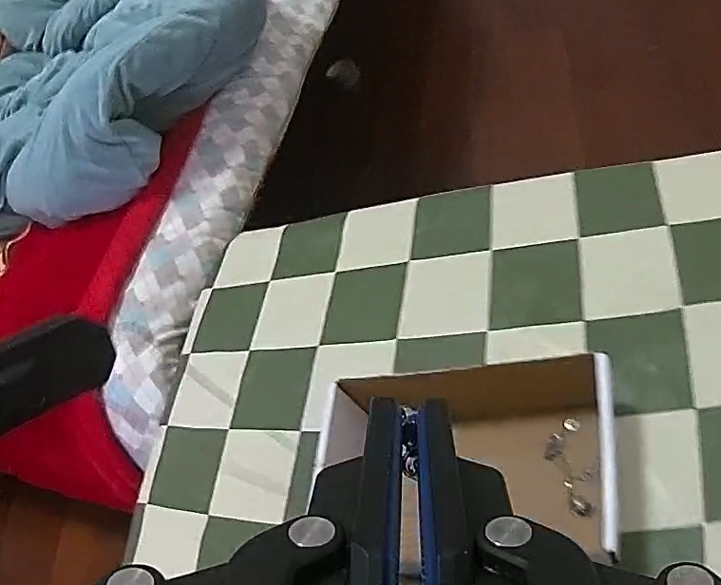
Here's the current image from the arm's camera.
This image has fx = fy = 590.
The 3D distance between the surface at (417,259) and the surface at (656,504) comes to 29.6 cm.
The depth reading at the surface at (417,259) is 52.4 cm.
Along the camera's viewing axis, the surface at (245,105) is 84.3 cm out.
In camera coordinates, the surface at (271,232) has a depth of 63.7 cm.
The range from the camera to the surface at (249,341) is 55.6 cm.
